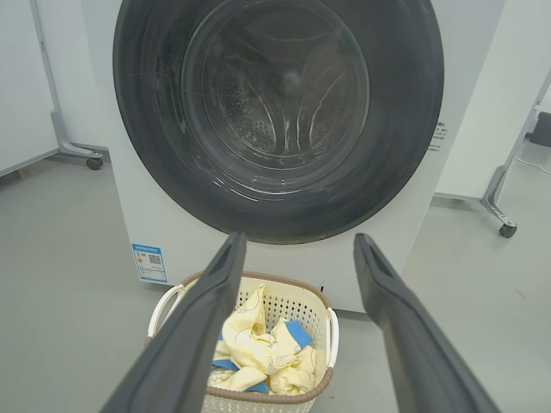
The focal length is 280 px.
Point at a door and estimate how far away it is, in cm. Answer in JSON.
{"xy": [275, 115], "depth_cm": 49.6}
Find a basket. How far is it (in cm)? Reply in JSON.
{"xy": [327, 338], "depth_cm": 47.4}
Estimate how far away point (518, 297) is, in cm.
80.4
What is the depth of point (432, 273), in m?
0.862
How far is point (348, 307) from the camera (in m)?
0.658
